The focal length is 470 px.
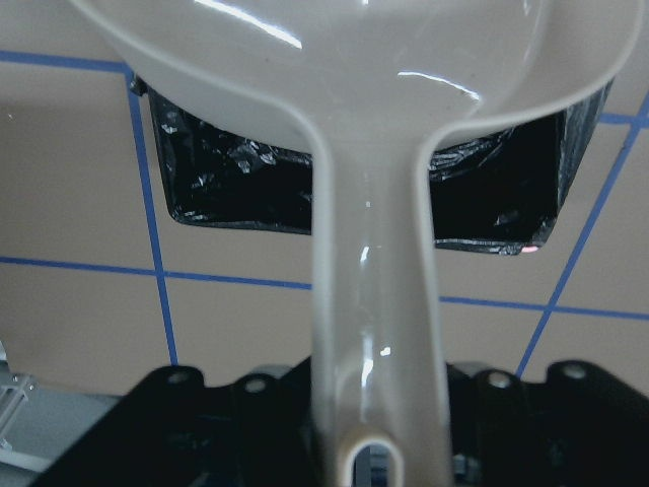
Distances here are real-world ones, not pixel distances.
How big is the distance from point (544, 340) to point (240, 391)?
0.54 metres

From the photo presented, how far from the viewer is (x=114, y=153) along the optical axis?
456 mm

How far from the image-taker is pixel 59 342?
1.914 feet

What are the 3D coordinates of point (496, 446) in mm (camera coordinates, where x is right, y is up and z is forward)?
(30, -36, 83)

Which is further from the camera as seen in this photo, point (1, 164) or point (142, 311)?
point (142, 311)

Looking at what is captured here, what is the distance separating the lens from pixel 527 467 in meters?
0.08

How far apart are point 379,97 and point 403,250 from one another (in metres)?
0.10

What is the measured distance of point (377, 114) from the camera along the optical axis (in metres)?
0.19

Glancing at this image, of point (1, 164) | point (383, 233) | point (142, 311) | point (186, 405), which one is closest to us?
point (186, 405)

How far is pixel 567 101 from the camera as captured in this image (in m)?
0.17

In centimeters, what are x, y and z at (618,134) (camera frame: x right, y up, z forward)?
(26.7, 10.0, 43.2)

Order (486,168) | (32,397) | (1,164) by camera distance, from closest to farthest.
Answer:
(486,168), (1,164), (32,397)

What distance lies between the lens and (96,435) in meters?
0.09

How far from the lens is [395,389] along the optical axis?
0.385 ft

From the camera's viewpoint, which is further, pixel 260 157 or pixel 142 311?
pixel 142 311

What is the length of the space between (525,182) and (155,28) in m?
0.30

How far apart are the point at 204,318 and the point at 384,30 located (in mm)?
415

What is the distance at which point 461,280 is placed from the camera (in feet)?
1.70

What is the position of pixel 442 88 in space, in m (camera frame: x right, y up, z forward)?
(0.053, 0.072, 0.220)

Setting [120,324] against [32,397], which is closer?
[120,324]

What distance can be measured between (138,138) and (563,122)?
1.216 ft

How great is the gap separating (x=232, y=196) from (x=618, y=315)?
450mm

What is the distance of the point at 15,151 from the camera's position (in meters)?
0.46
